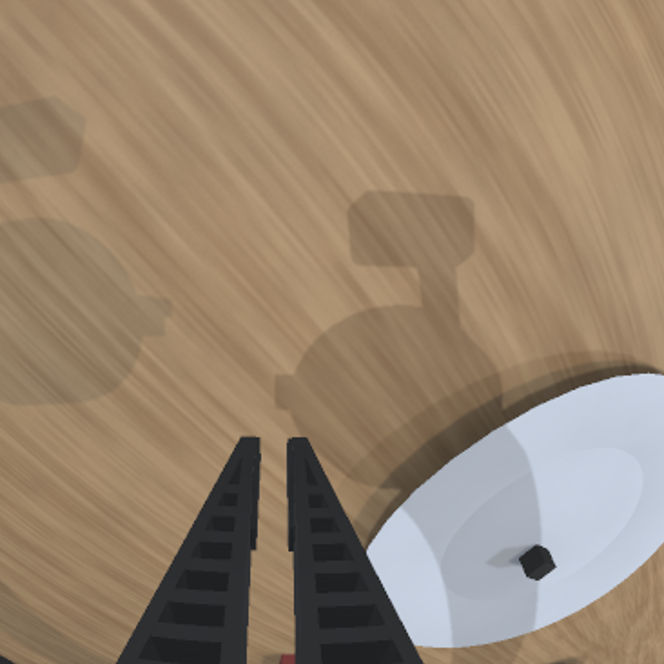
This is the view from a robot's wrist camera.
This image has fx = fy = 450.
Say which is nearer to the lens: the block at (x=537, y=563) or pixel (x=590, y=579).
Going with the block at (x=537, y=563).
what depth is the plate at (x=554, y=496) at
The depth is 24.4cm.
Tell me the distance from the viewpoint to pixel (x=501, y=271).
Roughly 18.1cm.
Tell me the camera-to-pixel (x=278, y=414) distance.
About 20.1cm.
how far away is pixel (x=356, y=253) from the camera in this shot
Somewhere near 17.2cm.
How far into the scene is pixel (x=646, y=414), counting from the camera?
About 21.4cm.
